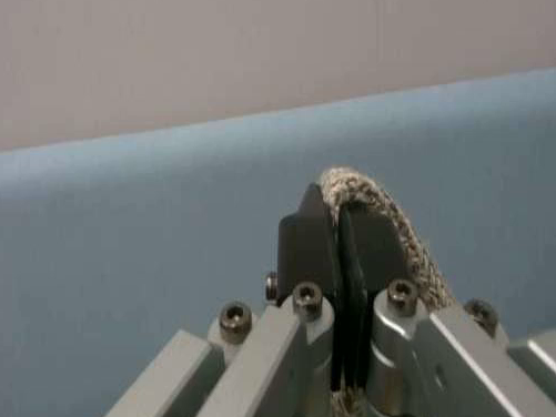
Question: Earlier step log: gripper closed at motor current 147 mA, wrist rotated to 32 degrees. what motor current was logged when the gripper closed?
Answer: 147 mA

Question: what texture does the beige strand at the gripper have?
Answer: braided or woven

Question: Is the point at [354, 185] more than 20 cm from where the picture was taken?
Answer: no

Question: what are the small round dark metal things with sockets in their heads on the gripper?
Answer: socket head screws

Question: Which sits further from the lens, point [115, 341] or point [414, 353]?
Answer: point [115, 341]

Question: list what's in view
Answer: A metal gripper with black fingertips, a braided beige cord, a light blue surface and a pale beige-grey area behind it.

